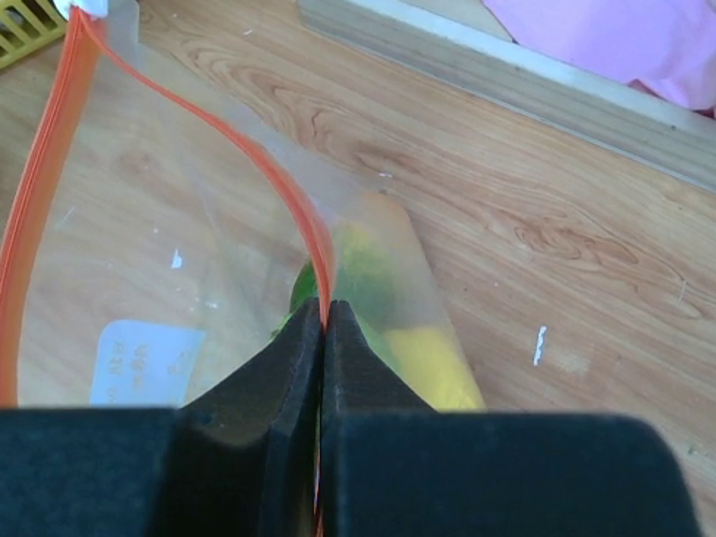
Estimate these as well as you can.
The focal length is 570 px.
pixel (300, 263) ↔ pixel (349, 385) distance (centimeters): 31
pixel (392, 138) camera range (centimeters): 42
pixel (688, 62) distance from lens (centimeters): 40
